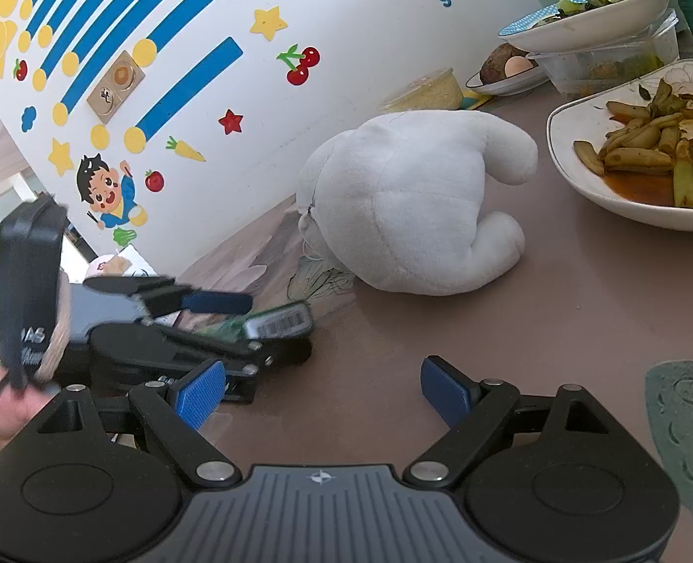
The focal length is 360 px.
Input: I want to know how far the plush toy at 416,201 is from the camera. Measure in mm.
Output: ~151 mm
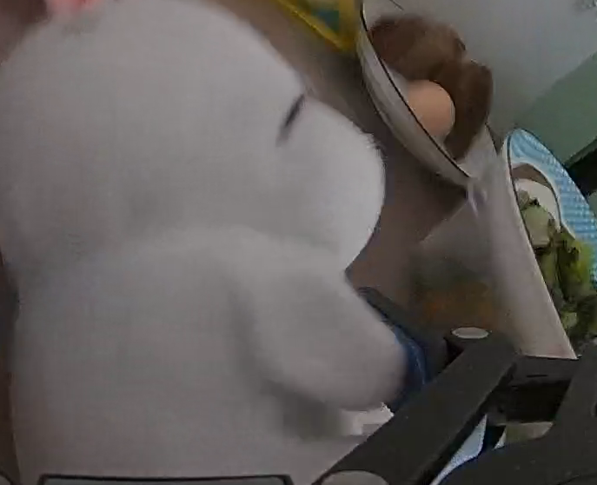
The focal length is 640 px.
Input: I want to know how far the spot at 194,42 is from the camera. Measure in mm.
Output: ~124 mm
